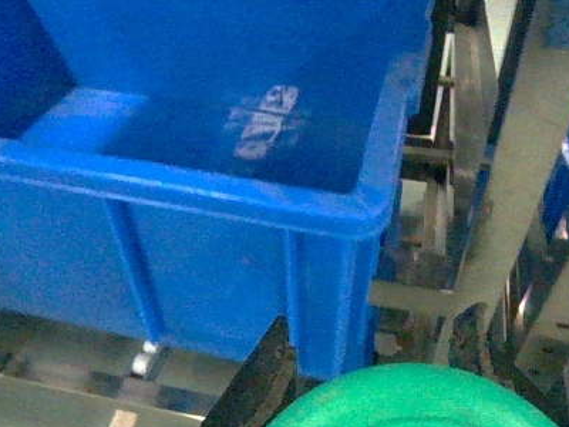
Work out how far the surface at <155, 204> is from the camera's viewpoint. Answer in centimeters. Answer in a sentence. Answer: From the viewpoint of this photo, the surface at <155, 204> is 28.1 cm away.
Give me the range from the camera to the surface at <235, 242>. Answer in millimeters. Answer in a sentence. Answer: Looking through the camera, the surface at <235, 242> is about 300 mm away.
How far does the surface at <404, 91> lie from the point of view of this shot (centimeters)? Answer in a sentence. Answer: From the viewpoint of this photo, the surface at <404, 91> is 34.0 cm away.
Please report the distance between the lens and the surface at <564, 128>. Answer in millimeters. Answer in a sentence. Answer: Looking through the camera, the surface at <564, 128> is about 312 mm away.
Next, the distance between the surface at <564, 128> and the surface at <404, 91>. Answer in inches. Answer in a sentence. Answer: The vector from the surface at <564, 128> to the surface at <404, 91> has a length of 3.7 in.
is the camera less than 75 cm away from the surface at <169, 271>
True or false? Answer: true
